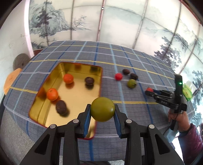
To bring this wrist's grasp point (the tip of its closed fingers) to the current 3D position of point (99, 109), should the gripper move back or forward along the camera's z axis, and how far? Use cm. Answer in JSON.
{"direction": "back", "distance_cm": 3.5}

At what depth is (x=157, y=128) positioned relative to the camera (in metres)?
0.192

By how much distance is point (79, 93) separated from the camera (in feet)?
0.817

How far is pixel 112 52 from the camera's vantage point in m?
0.492

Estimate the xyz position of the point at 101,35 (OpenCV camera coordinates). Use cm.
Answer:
(-0.3, -64.4, 83.6)

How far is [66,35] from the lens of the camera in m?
0.967

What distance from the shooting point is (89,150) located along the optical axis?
5.67 inches

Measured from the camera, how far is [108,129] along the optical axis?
18.7 cm

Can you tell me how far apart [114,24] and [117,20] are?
6.3 cm

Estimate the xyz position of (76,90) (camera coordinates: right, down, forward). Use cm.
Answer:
(-8.5, 1.4, 25.7)

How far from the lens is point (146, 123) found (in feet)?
0.670

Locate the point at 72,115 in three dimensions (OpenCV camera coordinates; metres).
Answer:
(-0.082, 0.083, 0.198)

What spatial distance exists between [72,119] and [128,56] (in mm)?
497

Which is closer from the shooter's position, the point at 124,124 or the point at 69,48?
the point at 124,124

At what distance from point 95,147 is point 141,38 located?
1.147m

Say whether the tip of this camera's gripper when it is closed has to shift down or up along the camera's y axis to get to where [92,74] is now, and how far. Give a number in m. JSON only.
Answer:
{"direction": "up", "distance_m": 0.081}

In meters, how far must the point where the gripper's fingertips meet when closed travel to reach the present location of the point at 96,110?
0.035

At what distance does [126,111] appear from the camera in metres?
0.231

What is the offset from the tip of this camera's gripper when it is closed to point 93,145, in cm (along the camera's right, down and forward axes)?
(-2.0, 11.5, 2.3)

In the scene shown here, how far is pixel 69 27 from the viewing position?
2.861 ft

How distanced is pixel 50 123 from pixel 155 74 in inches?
22.85

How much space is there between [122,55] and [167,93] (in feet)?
1.210

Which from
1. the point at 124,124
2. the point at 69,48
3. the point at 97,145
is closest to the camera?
the point at 124,124

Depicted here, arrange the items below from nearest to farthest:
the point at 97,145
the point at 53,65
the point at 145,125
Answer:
the point at 97,145, the point at 145,125, the point at 53,65

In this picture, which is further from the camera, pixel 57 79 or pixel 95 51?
pixel 95 51

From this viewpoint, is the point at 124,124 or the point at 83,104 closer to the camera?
the point at 124,124

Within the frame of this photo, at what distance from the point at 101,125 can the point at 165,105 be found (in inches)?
7.98
